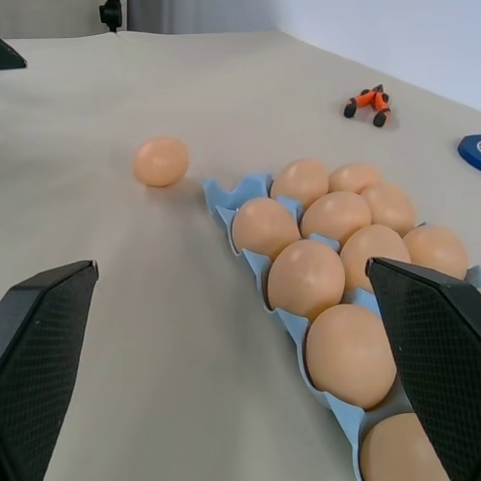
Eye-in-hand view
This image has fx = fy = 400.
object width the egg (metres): 0.044
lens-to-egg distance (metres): 0.315
